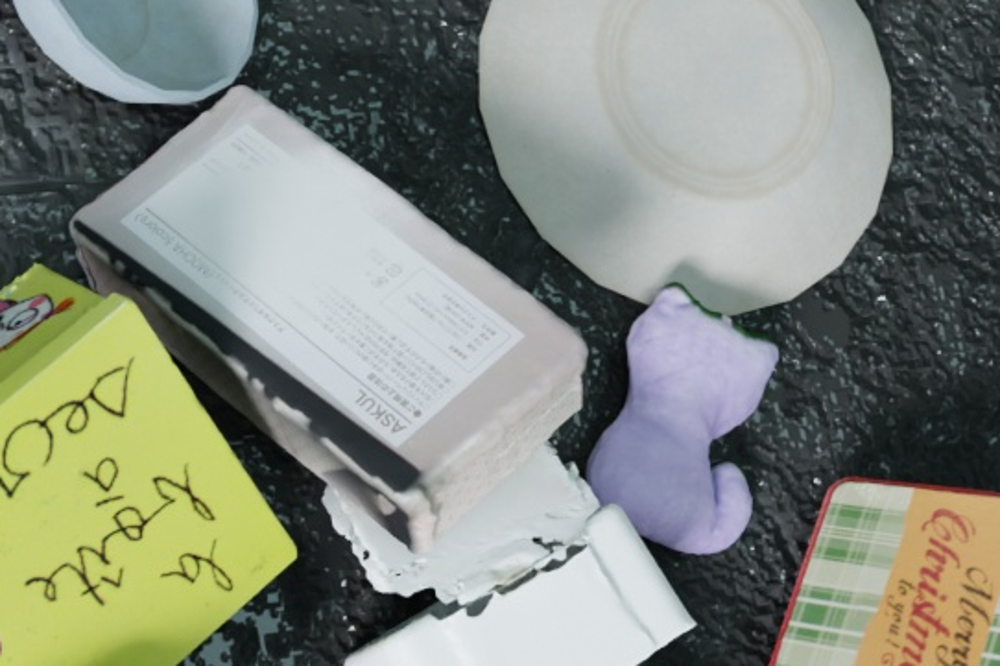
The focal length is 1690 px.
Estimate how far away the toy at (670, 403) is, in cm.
68.4
